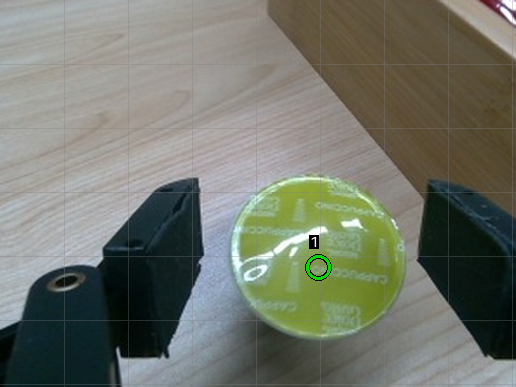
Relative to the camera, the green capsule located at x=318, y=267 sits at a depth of 4.3 in.
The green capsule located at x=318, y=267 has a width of 1.9 in.
